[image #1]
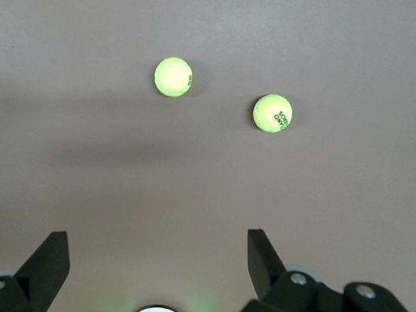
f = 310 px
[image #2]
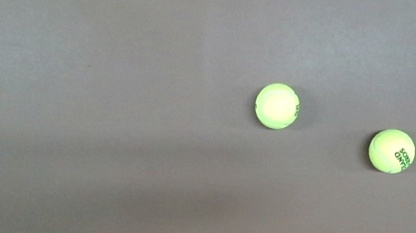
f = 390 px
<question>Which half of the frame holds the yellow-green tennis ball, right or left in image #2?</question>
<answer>Right.</answer>
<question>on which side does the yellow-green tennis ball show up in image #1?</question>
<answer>Right.</answer>
